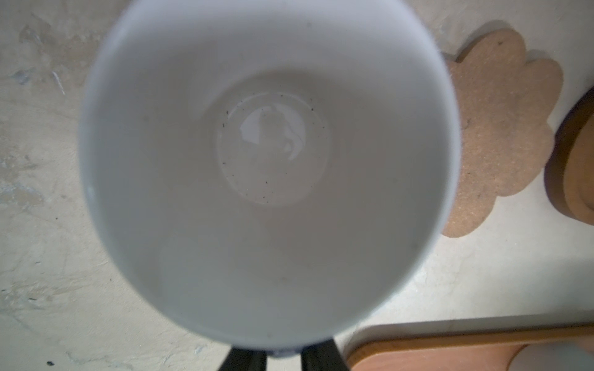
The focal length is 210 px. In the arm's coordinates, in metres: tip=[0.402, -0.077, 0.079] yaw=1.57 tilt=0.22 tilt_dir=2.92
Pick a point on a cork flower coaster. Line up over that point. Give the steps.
Cork flower coaster: pixel (508, 90)
Spot straight below the gripper: (279, 229)
Gap right in the image ≈ 0.146 m
Gap up in the image ≈ 0.091 m
Image right, in the arm's axes = (cos(yaw), sin(yaw)) = (cos(1.57), sin(1.57)) = (0.001, 1.000)
Image up, in the arm's axes = (-sin(yaw), cos(yaw)) = (-1.000, 0.001)
Move = gap right * image right + gap up * image up = 0.146 * (0.001, 1.000) + 0.091 * (-1.000, 0.001) = (-0.091, 0.146) m
Target = tip + move = (0.402, -0.077) + (-0.091, 0.146) = (0.311, 0.069) m
Distance to move = sqrt((-0.091)^2 + 0.146^2) = 0.172 m
Lined up already (within 0.02 m)? 0.172 >= 0.02, so no
